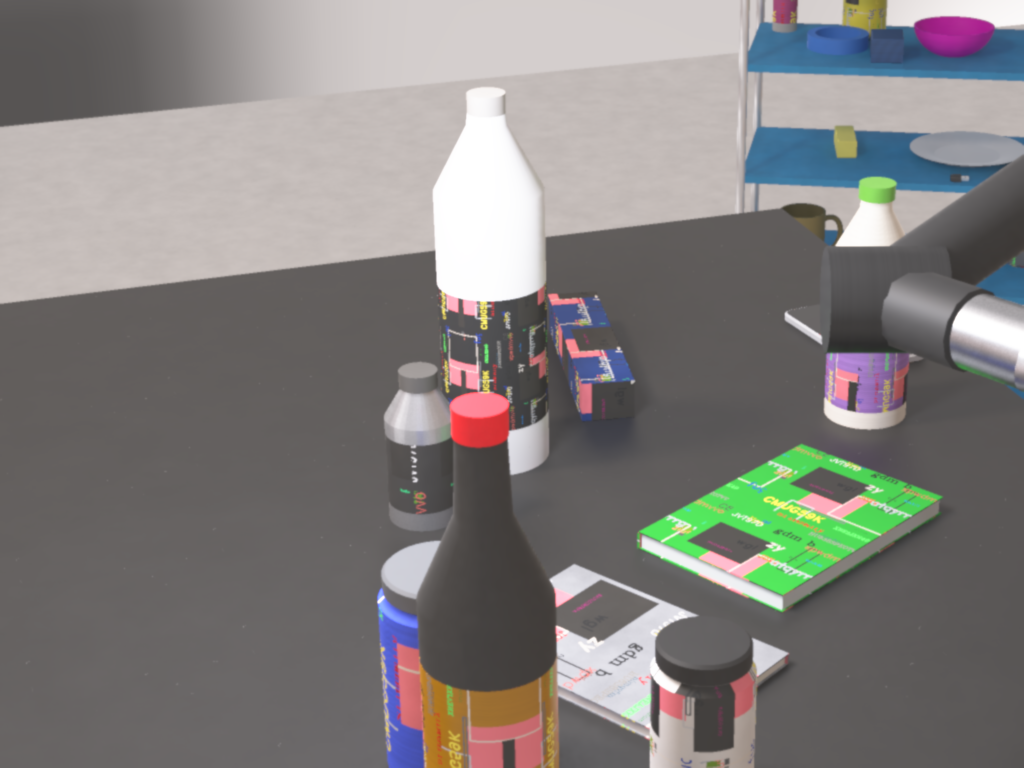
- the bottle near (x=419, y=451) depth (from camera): 1.46 m
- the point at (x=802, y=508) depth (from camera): 1.48 m
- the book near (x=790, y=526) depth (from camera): 1.46 m
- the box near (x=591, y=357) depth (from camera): 1.70 m
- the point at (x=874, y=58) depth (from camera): 3.11 m
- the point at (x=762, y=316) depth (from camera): 1.87 m
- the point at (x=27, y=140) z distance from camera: 5.47 m
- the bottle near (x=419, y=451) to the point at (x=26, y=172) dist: 3.99 m
